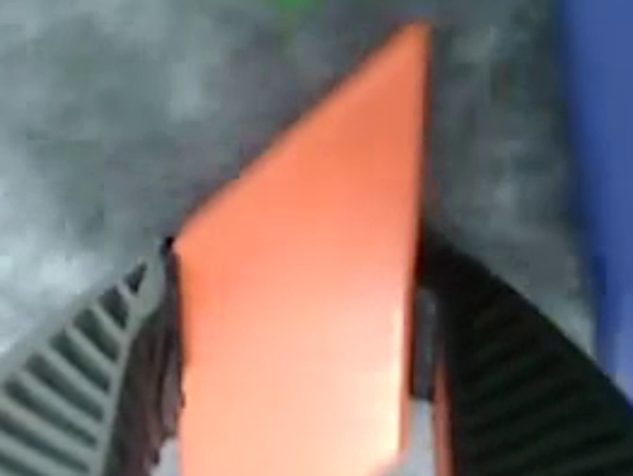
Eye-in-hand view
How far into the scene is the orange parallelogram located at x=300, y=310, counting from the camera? Roughly 116 mm
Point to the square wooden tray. I'd need a view that shows the square wooden tray, and this one doesn't.
